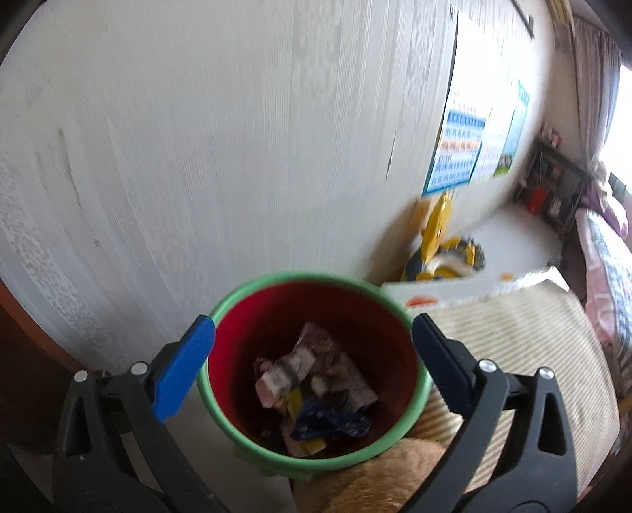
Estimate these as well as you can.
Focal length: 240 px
So how far away from us is the blue wrapper at (328, 420) in this picture, in cm? 26.1
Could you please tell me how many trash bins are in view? One trash bin
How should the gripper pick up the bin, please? Grasp it gently by the rim and keep it upright so that nothing inside spills out.
Taking the point at (166, 112) as the reference, how far behind it is the point at (229, 158) in depth, in cm? 9.3
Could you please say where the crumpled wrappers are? In the round bin
